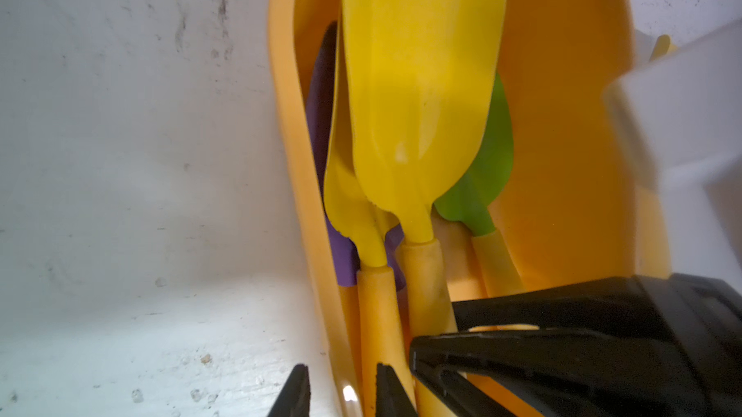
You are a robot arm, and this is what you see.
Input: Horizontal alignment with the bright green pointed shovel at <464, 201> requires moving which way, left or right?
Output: Right.
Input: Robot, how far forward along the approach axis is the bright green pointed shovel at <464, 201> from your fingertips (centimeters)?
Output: 9.1 centimeters.
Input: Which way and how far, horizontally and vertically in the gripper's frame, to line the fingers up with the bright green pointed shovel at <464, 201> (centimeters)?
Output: Right: 6.9 centimeters, up: 2.4 centimeters.
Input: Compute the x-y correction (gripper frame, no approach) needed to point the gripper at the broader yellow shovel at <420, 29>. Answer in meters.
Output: Right: 0.027 meters, up: 0.102 meters.
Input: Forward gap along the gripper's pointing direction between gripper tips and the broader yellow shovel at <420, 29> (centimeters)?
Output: 5.9 centimeters.
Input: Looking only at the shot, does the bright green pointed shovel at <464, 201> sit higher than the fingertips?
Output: Yes.
